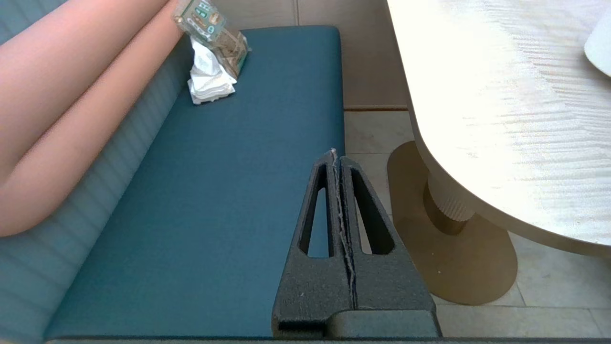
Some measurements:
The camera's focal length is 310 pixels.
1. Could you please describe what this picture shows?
A black gripper points along a blue padded bench beside a pale table with a brown base, with a clear package and white tissue at the far end of the bench and part of a bare limb at the left.
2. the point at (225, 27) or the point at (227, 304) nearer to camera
The point at (227, 304)
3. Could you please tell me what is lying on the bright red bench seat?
The bench seat is actually blue, and a clear package and some white tissue are on it.
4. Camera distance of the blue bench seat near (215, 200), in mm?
715 mm
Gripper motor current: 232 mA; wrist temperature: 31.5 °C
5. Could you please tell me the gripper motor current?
The gripper motor current is 232 mA.
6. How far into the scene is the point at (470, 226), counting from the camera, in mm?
1159 mm
